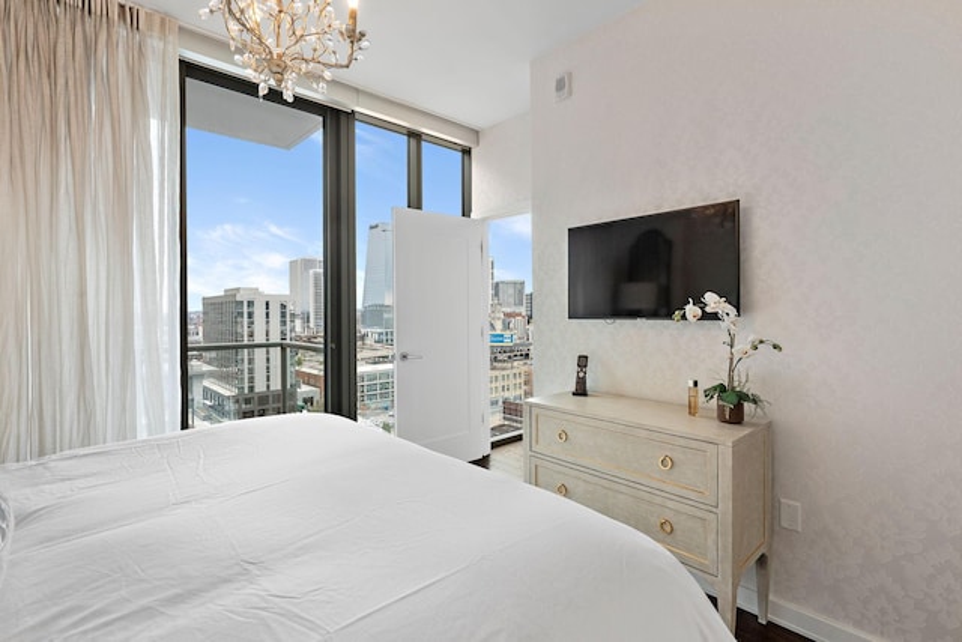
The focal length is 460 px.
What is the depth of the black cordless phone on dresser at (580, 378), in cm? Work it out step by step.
Opposite edges: (580, 354), (580, 396)
True size ~ 23.3 cm
Size in the image = 396 - 354 = 42 px
Depth = focal length * true size / size in the image = 460 * 23.3 / 42 = 255.2 cm
